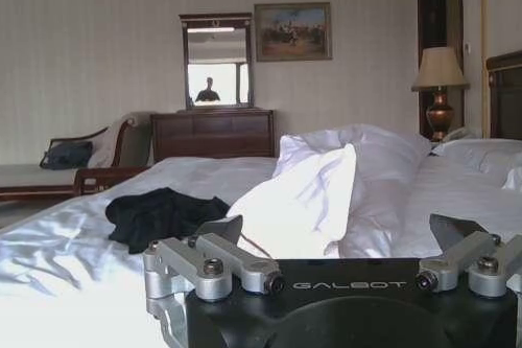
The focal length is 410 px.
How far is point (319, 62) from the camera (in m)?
4.402
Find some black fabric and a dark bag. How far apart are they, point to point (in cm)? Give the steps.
Black fabric: pixel (159, 214), depth ~ 99.0 cm
Dark bag: pixel (70, 154), depth ~ 377.4 cm
Difference across the image ~ 188.4 cm
Depth difference = 377.4 - 99.0 = 278.4 cm
Distance = sqrt(difference across the image**2 + depth difference**2) = sqrt(188.4**2 + 278.4**2) = 336.2 cm
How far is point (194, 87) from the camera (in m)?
4.302
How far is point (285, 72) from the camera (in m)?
4.389
